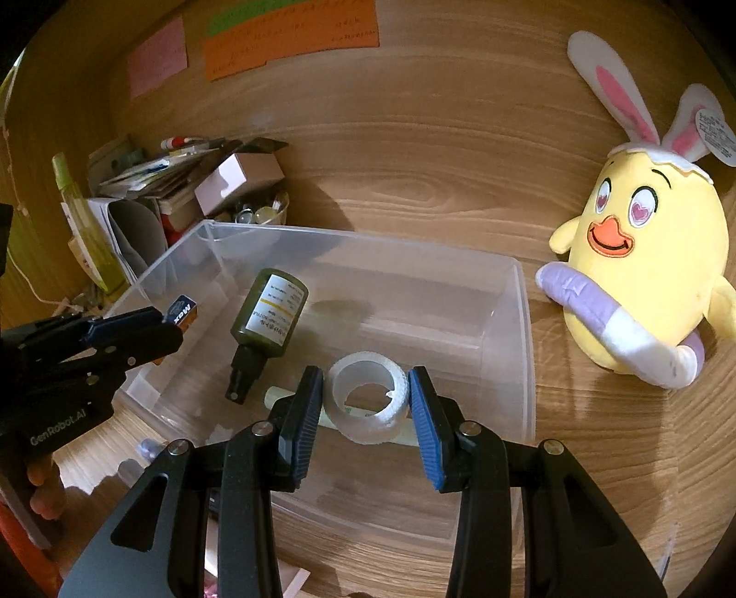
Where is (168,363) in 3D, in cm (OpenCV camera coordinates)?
(-16.4, 4.9, 19.5)

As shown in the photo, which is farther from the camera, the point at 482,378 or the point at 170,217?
the point at 170,217

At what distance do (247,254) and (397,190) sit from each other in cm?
16.0

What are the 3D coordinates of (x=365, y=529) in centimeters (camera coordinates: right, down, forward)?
(0.1, 12.2, 11.9)

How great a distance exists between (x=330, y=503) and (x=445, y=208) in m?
0.27

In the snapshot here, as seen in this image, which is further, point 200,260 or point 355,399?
point 200,260

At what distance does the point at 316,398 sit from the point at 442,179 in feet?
0.77

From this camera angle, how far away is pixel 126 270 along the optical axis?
9.81 inches

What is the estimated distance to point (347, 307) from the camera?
235 millimetres

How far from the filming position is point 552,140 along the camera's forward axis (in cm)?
18.1

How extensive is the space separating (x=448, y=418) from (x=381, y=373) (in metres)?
0.05

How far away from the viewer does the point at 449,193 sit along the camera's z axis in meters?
0.26

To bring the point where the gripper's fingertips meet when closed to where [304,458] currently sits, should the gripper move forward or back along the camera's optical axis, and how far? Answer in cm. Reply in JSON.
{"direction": "back", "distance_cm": 5.7}

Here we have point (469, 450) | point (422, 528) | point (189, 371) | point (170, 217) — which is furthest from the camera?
point (170, 217)

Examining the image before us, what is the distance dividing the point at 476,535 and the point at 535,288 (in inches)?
10.24

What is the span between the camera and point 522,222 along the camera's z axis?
248mm

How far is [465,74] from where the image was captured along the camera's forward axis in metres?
0.17

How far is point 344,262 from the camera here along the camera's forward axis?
20.0 centimetres

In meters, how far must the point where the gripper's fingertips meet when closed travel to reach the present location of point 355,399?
0.06

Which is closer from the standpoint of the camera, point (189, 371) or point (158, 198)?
point (189, 371)

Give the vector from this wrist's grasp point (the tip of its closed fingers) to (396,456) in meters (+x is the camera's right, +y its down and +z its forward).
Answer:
(0.019, 0.053, 0.021)

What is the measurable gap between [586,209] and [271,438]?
0.851ft

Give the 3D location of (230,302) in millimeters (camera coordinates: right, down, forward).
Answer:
(-128, -2, 253)

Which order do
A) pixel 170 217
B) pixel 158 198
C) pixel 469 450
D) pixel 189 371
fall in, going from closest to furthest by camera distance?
1. pixel 469 450
2. pixel 189 371
3. pixel 158 198
4. pixel 170 217

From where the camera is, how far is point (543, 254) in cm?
26.0

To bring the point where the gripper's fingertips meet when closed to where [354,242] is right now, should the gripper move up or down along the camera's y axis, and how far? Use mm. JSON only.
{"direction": "up", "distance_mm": 78}

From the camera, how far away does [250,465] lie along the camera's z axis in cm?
5.8
